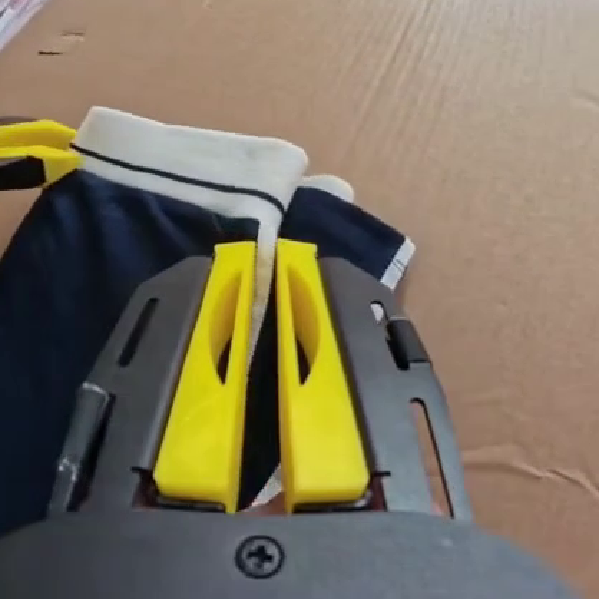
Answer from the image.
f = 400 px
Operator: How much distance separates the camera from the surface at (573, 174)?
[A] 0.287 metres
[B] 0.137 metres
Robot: [A] 0.287 metres
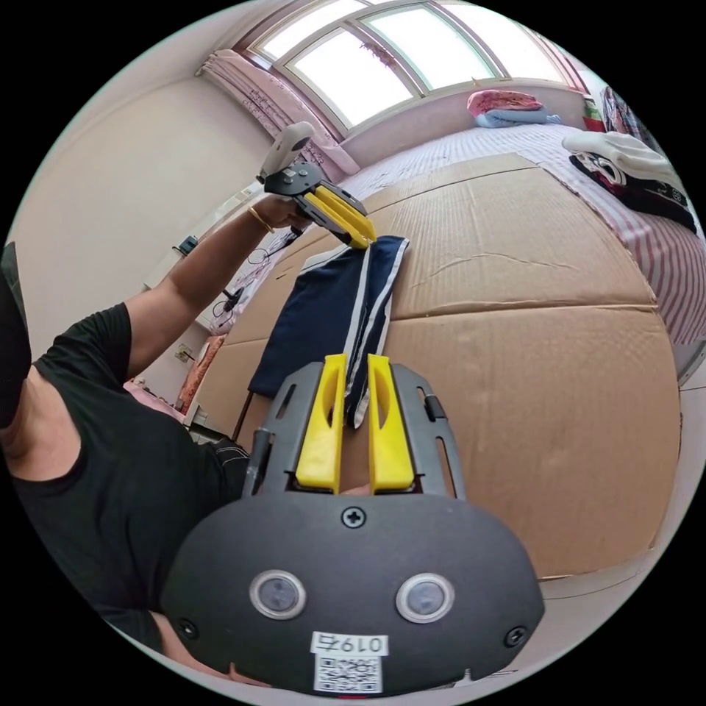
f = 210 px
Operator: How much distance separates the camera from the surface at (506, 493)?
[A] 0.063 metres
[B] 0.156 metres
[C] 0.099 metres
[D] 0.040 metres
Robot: [B] 0.156 metres
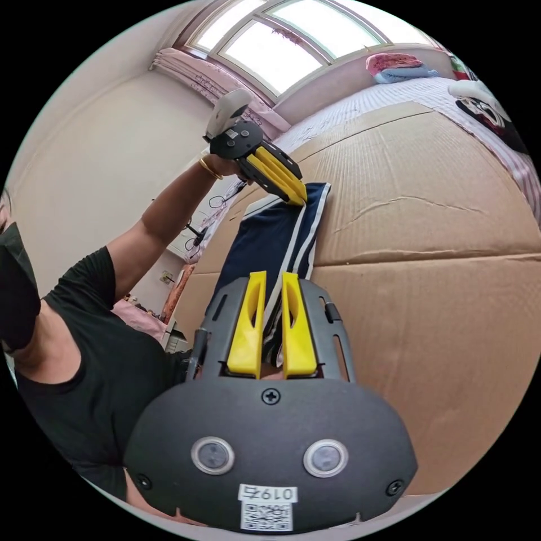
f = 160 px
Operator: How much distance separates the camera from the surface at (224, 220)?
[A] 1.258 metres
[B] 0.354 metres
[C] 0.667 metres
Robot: [A] 1.258 metres
